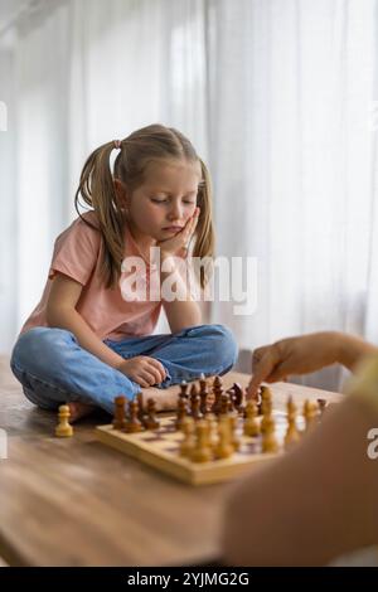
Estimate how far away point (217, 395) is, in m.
1.79
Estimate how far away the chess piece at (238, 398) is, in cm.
179.3
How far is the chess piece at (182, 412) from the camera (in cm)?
169.3
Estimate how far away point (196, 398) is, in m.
1.74
